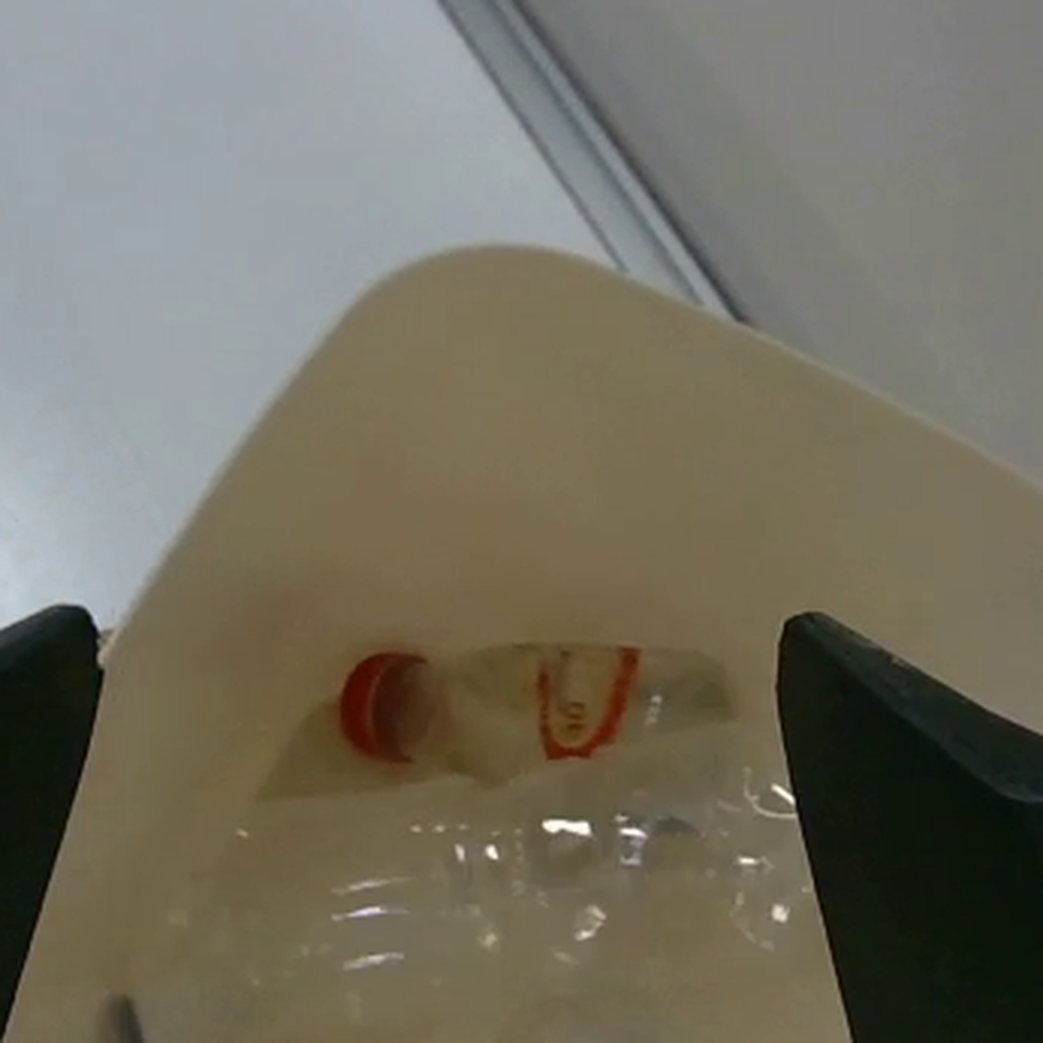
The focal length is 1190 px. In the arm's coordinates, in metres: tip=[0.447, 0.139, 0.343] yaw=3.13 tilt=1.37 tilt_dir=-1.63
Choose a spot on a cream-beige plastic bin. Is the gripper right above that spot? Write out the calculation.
Cream-beige plastic bin: pixel (529, 447)
Where the gripper would land: (245, 952)
Error right in the image ≈ 0.048 m
Error up in the image ≈ 0.100 m
Image right, in the arm's axes = (cos(yaw), sin(yaw)) = (cos(3.13), sin(3.13)) = (-1.000, 0.012)
Image up, in the arm's axes = (-sin(yaw), cos(yaw)) = (-0.012, -1.000)
Move = error right × image right + error up × image up = 0.048 × (-1.000, 0.012) + 0.100 × (-0.012, -1.000) = (-0.049, -0.099) m
Target = tip + move = (0.447, 0.139) + (-0.049, -0.099) = (0.398, 0.040) m
Length of the move = √((-0.049)² + (-0.099)²) = 0.110 m
Lined up (within 0.02 m)? 0.110 ≥ 0.02, so no
